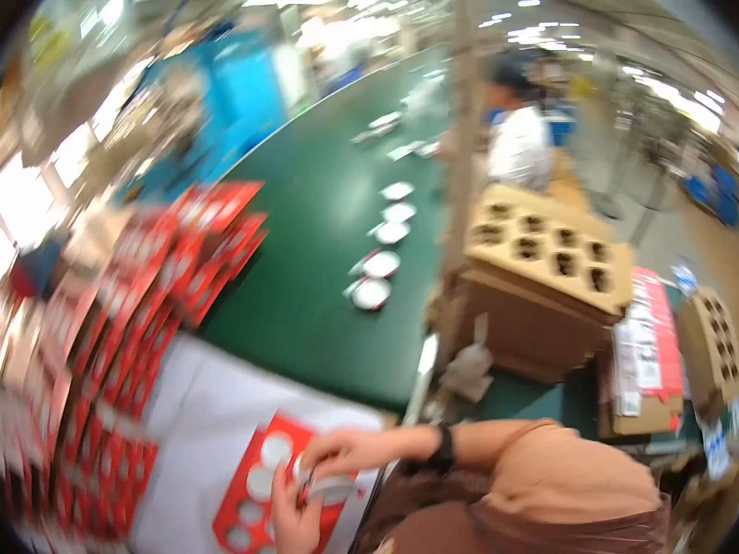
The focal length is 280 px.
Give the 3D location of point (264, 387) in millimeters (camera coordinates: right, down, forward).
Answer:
(-246, 256, 597)

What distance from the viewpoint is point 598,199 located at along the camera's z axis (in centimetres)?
179.9

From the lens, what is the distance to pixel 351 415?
0.536m

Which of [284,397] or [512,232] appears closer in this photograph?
[512,232]

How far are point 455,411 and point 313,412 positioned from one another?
0.298m

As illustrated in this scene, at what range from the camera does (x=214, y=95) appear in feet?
6.664

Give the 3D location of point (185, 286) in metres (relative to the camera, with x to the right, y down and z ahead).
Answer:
(-0.507, 0.021, 0.666)

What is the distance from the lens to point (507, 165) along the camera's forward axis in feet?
2.742

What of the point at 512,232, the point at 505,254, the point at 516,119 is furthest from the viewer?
the point at 516,119

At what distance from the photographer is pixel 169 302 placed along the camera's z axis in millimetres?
640

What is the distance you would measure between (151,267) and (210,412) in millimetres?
408

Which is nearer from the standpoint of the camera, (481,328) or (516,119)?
(481,328)

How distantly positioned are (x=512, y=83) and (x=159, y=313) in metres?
1.365

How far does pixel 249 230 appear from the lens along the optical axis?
835mm

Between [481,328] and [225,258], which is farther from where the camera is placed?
[225,258]

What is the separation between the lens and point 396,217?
0.869 meters

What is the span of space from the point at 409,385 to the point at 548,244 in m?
0.409

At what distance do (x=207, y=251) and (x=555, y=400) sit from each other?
3.237 feet

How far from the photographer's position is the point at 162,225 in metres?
0.631

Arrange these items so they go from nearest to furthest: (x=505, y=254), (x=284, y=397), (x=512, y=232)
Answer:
(x=505, y=254) → (x=512, y=232) → (x=284, y=397)

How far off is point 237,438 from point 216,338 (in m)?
0.308

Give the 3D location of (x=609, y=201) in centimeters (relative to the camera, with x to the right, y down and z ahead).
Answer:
(205.6, -67.3, 172.4)

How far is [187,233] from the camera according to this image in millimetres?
686
